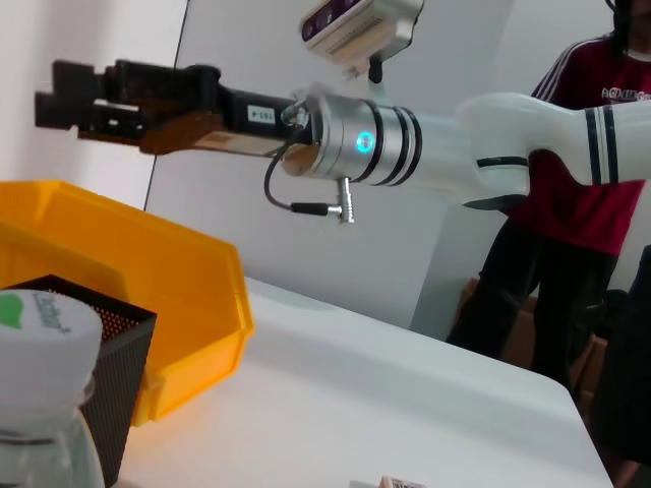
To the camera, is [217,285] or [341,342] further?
[341,342]

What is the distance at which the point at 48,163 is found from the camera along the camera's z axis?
634 millimetres

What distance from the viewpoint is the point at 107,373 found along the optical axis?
312mm

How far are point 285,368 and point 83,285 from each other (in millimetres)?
249

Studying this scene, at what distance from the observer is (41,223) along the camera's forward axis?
1.721ft

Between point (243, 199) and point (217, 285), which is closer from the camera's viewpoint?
point (217, 285)

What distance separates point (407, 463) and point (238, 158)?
48.7cm

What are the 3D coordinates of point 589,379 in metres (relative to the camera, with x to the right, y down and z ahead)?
(1.041, 0.510, 2.408)

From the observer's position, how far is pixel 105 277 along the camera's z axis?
0.377 m

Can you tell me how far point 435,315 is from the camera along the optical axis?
2.747 m

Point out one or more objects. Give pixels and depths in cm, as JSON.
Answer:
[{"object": "pen holder", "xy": [113, 386], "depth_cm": 32.4}]

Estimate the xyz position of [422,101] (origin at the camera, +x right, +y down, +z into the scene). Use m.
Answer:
(0.131, -0.184, 0.782)

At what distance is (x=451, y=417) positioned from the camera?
22.97 inches

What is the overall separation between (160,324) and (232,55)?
0.436 m

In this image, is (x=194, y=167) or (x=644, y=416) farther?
(x=644, y=416)

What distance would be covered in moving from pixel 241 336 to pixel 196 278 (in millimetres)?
63

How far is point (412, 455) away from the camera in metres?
0.494

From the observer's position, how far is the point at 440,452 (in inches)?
20.19
